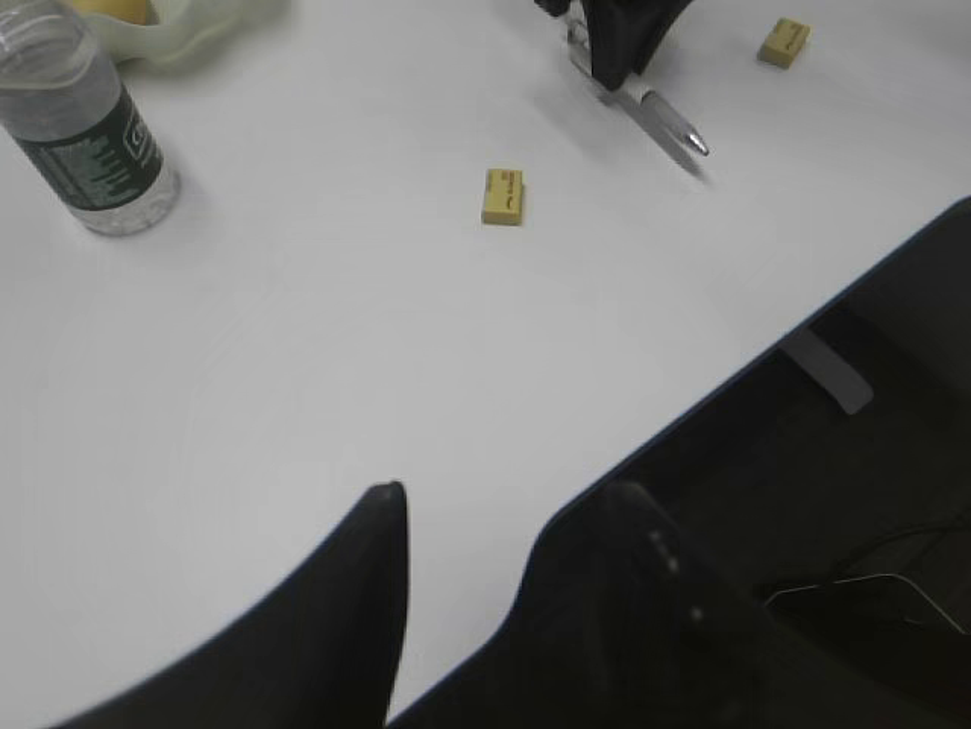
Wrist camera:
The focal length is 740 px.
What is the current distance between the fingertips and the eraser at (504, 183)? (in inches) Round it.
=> 13 inches.
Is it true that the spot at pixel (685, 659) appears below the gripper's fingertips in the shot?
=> Yes.
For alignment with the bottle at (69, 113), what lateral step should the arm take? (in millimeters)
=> Left by 198 millimeters.
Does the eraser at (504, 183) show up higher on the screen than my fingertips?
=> Yes.
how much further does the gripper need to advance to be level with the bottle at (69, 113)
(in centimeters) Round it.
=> 26 centimeters.
